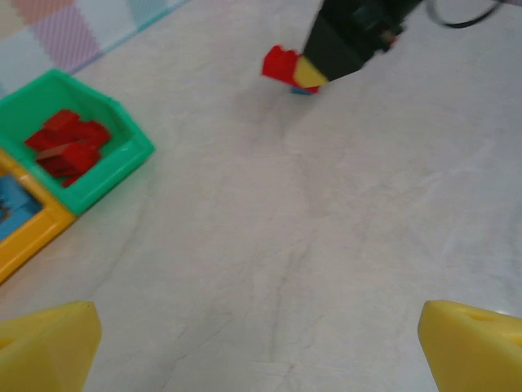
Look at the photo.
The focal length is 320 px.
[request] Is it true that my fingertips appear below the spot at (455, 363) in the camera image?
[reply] no
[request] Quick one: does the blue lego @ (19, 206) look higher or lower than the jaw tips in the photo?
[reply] higher
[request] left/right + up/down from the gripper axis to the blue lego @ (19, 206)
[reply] 0.267 m to the left and 0.093 m down
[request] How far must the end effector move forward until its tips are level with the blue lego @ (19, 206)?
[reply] about 0.248 m
